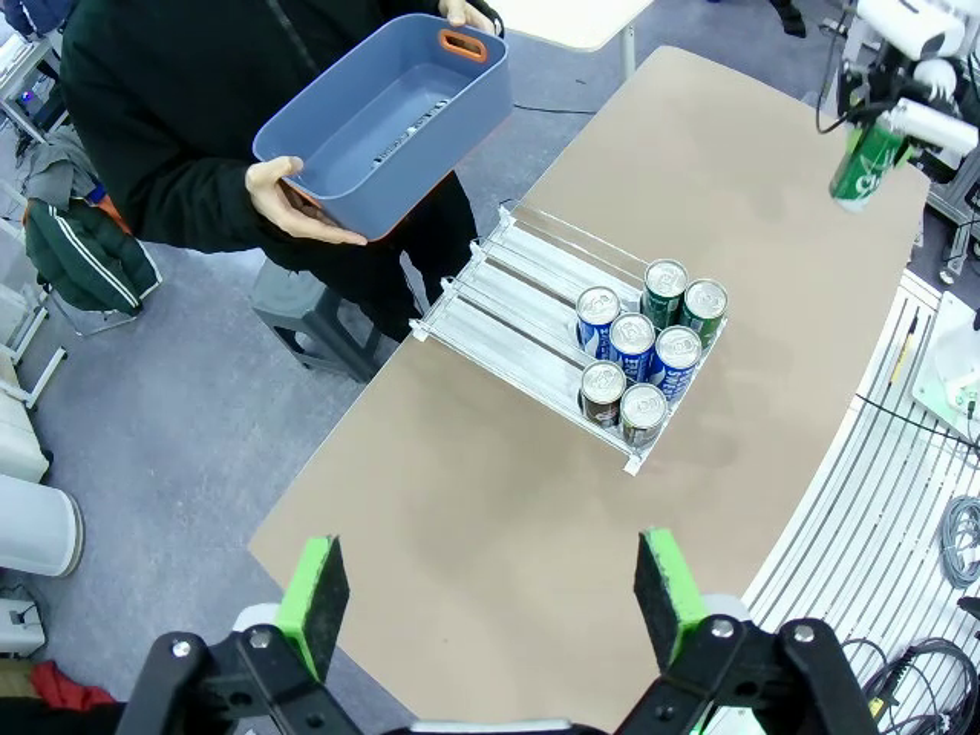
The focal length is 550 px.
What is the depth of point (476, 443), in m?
0.747
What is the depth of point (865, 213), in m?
0.740
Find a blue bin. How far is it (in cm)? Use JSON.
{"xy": [395, 114], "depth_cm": 66.0}
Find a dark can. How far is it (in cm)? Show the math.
Location: (604, 382)
Opposite edges: (581, 394), (622, 394)
Span in pixels = 622 − 581 = 41 px
Real span ≈ 4.7 cm
Depth = focal length × real span / span in pixels = 550 × 4.7 / 41 = 63.0 cm
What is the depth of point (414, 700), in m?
0.641
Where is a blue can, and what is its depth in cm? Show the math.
Location: (631, 333)
Opposite edges: (610, 348), (653, 348)
Span in pixels = 653 − 610 = 43 px
Real span ≈ 4.9 cm
Depth = focal length × real span / span in pixels = 550 × 4.9 / 43 = 62.7 cm
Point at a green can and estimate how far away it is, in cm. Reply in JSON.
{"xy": [706, 297], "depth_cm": 60.1}
